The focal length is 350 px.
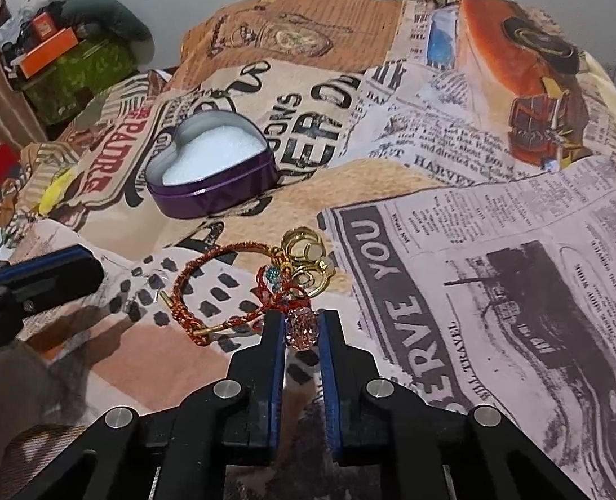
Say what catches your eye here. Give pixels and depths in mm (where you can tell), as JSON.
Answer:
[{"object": "red-gold braided bracelet", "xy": [216, 300]}, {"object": "pink gem ring", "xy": [300, 329]}, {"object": "bedspread", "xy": [503, 258], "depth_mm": 191}]

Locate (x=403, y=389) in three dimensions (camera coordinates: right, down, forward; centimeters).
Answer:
(2.4, 3.5, 8.0)

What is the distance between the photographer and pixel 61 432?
0.107 metres

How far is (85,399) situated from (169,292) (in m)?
0.071

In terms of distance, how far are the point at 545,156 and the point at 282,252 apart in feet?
0.829

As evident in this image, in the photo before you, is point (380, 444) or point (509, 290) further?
point (509, 290)

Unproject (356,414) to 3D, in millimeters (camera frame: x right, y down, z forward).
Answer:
(12, 39, 75)

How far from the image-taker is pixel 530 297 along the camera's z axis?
0.172m

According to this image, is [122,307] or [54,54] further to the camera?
[54,54]

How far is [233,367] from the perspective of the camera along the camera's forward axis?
0.092 m

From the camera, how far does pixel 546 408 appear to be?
113 mm

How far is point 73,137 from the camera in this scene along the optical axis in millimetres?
889

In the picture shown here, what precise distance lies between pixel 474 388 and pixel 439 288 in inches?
2.21

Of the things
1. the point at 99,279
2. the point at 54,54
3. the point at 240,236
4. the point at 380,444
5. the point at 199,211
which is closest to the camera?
the point at 380,444

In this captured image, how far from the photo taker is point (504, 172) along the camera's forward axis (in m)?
0.242

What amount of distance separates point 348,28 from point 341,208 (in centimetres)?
52.6

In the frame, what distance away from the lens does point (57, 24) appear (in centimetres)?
95.8

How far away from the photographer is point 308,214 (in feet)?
0.657
